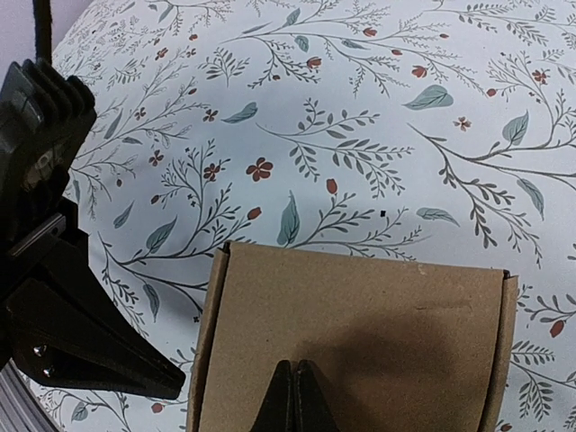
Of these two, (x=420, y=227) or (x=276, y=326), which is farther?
(x=420, y=227)

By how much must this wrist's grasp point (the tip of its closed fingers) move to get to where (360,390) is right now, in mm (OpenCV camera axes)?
(22, 5, -5)

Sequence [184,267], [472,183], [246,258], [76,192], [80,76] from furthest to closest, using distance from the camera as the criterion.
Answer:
[80,76]
[76,192]
[184,267]
[472,183]
[246,258]

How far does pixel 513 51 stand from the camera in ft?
0.550

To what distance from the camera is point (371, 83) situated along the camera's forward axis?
0.627 feet

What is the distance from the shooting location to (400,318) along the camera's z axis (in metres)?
0.092

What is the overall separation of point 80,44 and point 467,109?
55.1 centimetres

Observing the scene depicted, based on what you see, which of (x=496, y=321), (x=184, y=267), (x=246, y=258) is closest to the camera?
(x=496, y=321)

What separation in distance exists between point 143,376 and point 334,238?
11.8 cm

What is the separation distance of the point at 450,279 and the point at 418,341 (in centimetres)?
2.3

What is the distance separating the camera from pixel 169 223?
0.664 feet

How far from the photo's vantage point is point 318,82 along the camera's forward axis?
20.3 centimetres

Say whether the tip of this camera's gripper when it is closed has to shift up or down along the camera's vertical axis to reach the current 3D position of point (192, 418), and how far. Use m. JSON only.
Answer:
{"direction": "down", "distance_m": 0.027}

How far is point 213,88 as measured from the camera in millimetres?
230

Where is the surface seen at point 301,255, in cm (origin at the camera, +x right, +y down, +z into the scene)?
(0.4, 1.4, 10.7)

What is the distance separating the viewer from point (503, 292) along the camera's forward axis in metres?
0.085

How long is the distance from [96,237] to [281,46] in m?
0.219

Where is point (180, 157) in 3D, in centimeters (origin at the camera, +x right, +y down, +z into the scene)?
(-8.1, -4.3, 21.8)

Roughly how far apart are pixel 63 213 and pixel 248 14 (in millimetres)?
243

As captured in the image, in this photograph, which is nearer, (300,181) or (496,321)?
(496,321)

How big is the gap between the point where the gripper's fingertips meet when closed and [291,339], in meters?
0.012

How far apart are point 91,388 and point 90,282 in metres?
0.054

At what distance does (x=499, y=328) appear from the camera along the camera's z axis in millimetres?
82

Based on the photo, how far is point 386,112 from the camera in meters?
0.182

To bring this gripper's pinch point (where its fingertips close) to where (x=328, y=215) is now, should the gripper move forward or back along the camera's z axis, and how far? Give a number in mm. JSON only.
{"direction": "forward", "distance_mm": 79}

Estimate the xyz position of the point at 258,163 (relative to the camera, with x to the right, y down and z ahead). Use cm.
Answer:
(-2.0, -3.3, 19.6)

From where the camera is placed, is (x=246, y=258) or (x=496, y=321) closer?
(x=496, y=321)
